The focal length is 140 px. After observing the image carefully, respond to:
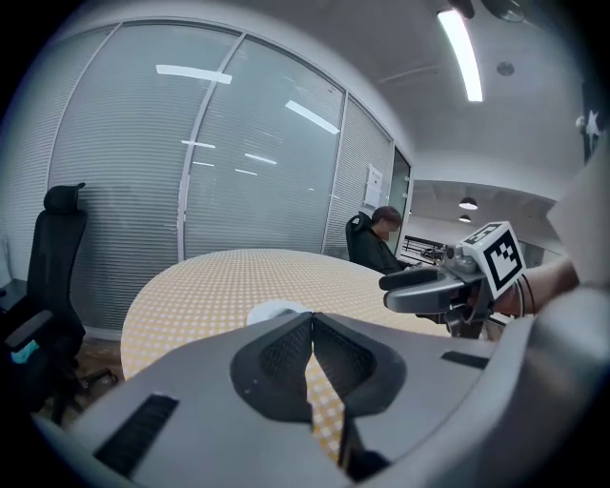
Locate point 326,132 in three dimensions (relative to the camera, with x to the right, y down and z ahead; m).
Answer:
(0.171, -0.947, 1.034)

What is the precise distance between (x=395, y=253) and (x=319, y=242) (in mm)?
2040

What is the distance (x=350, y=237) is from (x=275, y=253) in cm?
54.9

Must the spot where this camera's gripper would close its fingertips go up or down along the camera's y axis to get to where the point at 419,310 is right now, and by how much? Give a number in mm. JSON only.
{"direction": "down", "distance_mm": 20}

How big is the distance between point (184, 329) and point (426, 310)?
388mm

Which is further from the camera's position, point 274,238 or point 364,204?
point 364,204

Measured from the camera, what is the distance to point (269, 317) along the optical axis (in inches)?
11.47

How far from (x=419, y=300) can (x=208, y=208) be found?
0.953 meters

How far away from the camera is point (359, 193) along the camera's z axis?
1.443 metres

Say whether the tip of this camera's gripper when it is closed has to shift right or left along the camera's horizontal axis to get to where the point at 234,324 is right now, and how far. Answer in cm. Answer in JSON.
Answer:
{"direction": "left", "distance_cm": 15.7}

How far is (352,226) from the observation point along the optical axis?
1071 mm

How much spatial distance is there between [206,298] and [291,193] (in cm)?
87.0

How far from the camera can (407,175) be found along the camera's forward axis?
2.284 m

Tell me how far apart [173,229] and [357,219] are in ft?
4.395

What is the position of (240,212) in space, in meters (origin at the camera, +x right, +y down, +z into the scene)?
(-0.409, -0.197, 0.842)

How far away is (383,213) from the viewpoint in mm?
1018

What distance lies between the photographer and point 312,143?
99.3 cm

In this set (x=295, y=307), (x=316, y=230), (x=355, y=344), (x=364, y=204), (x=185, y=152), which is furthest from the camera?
(x=364, y=204)

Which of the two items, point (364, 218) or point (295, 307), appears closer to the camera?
point (295, 307)

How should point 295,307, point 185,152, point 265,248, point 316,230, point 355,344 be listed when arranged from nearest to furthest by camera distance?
point 355,344, point 295,307, point 185,152, point 265,248, point 316,230

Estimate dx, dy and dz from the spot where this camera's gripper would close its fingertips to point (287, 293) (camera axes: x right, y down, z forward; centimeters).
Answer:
(-6.6, 9.8, 31.4)

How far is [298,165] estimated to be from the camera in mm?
982

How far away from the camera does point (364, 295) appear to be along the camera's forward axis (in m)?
0.469

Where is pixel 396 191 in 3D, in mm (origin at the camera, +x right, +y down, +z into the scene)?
(1648, -956, 2279)

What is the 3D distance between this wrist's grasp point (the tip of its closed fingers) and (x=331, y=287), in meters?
0.418

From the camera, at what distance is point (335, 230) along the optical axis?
1349 mm
